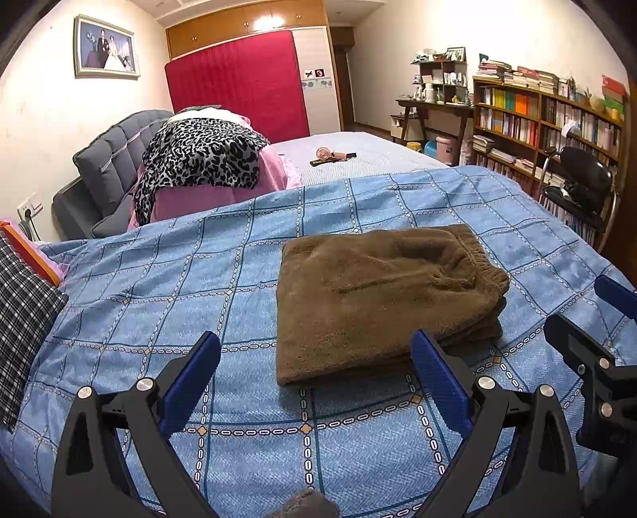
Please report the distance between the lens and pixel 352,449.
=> 20 cm.
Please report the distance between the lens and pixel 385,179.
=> 66 cm.
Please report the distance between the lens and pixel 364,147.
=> 177 cm.
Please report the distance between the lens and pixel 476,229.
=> 47 cm.
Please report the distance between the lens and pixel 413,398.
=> 24 cm.
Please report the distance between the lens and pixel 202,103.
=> 256 cm.
